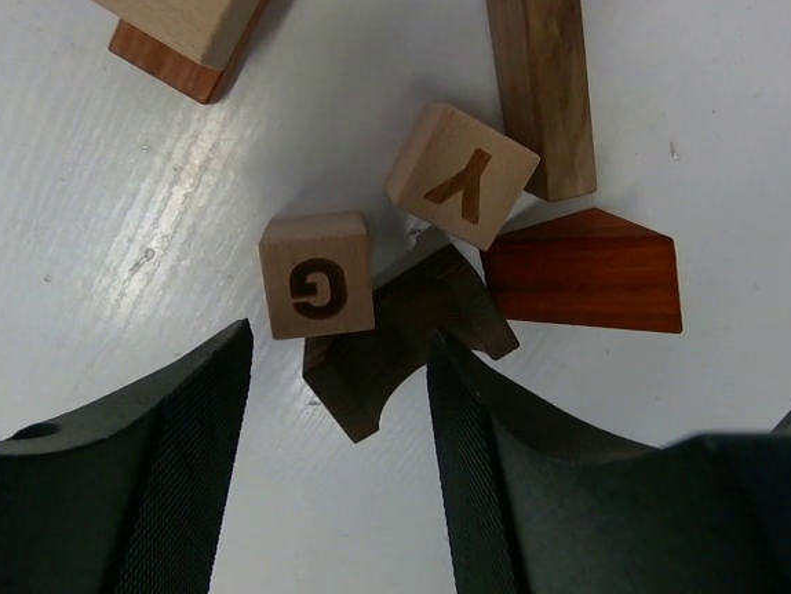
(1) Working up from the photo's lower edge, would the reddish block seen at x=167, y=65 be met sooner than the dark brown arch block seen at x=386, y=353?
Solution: no
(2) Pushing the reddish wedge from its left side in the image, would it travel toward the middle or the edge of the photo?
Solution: the edge
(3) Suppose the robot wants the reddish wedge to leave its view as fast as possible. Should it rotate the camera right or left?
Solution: left
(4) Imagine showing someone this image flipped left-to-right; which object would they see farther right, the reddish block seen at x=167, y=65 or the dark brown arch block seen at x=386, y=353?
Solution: the reddish block
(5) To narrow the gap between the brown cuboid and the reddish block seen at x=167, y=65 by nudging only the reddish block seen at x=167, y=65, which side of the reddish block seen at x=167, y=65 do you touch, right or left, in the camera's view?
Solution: left
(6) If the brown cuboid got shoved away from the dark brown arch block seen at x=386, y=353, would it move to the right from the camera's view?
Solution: yes
